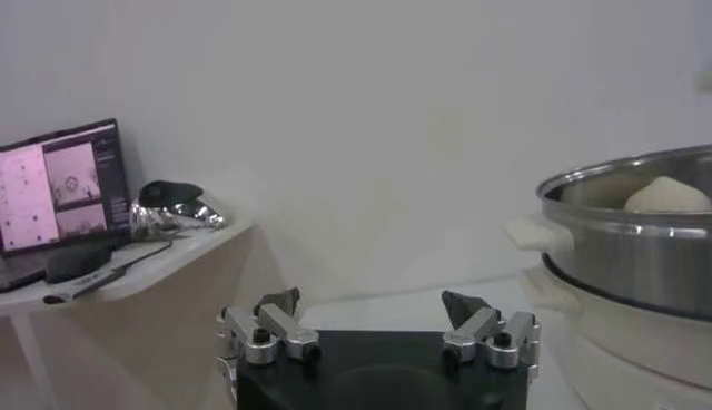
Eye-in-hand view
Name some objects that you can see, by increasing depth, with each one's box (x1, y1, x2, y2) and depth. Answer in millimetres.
silver steamer pot: [507, 145, 712, 322]; 249 mm
white electric cooker: [505, 146, 712, 410]; 263 mm
black handheld tool: [42, 241, 172, 304]; 430 mm
laptop: [0, 119, 130, 292]; 783 mm

